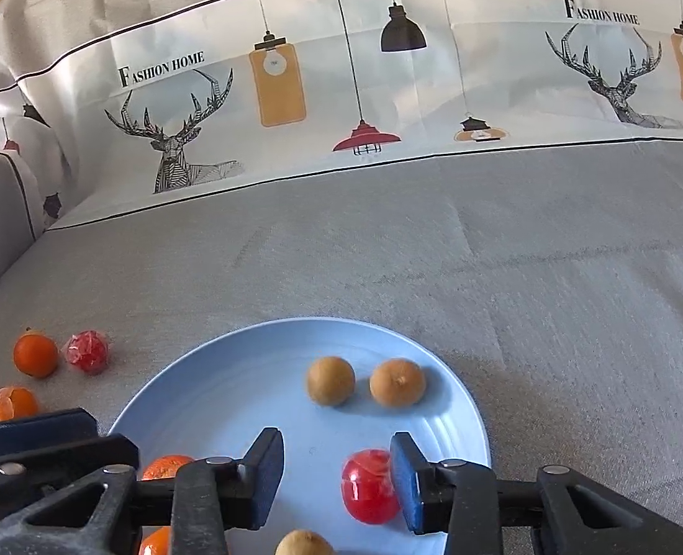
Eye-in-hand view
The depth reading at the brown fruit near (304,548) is 15.8 centimetres.
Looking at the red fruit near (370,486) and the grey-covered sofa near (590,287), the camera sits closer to the red fruit.
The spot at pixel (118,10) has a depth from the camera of 51.6 centimetres.
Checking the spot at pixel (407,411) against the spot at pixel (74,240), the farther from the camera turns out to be the spot at pixel (74,240).
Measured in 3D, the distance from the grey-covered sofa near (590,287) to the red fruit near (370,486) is 21.3 centimetres.
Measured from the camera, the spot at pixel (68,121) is 56.4 centimetres away.
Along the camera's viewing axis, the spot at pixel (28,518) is 5.8 centimetres out.
